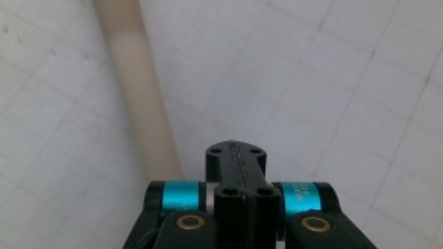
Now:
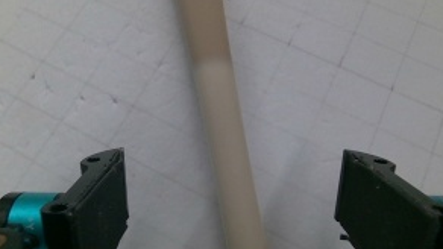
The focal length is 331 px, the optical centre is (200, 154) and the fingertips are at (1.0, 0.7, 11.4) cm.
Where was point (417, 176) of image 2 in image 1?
[392, 144]
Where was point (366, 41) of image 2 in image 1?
[350, 3]
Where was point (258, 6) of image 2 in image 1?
out of view
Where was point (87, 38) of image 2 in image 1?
out of view
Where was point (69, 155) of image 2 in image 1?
[36, 109]
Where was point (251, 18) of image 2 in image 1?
out of view
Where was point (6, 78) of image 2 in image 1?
out of view
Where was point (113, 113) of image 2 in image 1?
[83, 68]
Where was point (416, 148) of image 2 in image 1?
[393, 114]
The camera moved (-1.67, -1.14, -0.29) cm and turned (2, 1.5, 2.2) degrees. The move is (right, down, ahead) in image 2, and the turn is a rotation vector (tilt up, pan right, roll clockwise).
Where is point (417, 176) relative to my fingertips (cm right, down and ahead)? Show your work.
Same point in image 1: (392, 144)
Lens distortion: small
Corrected for the turn = (392, 144) rotated by (-2, -1.5, -2.2) degrees = (380, 149)
Shift in x = 380 - 417 = -37 px
Pixels from centre = 380 - 200 = 180 px
Depth = (focal length · move right - pixels from centre · move ahead) / shift = (331 · (-1.67) - 180 · (-0.29)) / (-37) = (-552.77 - (-52.2)) / (-37) = -500.57 / (-37) = 13.5 cm
Right of the camera = (x - centre x) · depth / focal length = (417 - 200) · 13.5 / 331 = 8.9 cm
Down from the camera = (y - centre y) · depth / focal length = (176 - 154) · 13.5 / 331 = 0.9 cm
From the fingertips = (right, down, depth) - fingertips = (8.9, 0.9, 13.5) - (1.0, 0.7, 11.4) = (7.9, 0.2, 2.1) cm
Would the fingertips close on that exact spot? no
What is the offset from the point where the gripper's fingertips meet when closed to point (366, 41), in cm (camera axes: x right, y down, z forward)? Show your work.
Same point in image 1: (350, 3)
Lens distortion: small
Corrected for the turn = (350, 3) rotated by (-2, -1.5, -2.2) degrees = (332, 13)
Shift in x = 332 - 366 = -34 px
Pixels from centre = 332 - 200 = 132 px
Depth = (focal length · move right - pixels from centre · move ahead) / shift = (331 · (-1.67) - 132 · (-0.29)) / (-34) = (-552.77 - (-38.28)) / (-34) = -514.49 / (-34) = 15.1 cm
Right of the camera = (x - centre x) · depth / focal length = (366 - 200) · 15.1 / 331 = 7.6 cm
Down from the camera = (y - centre y) · depth / focal length = (41 - 154) · 15.1 / 331 = -5.2 cm
From the fingertips = (right, down, depth) - fingertips = (7.6, -5.2, 15.1) - (1.0, 0.7, 11.4) = (6.6, -5.9, 3.7) cm
Would the fingertips close on that exact spot? no
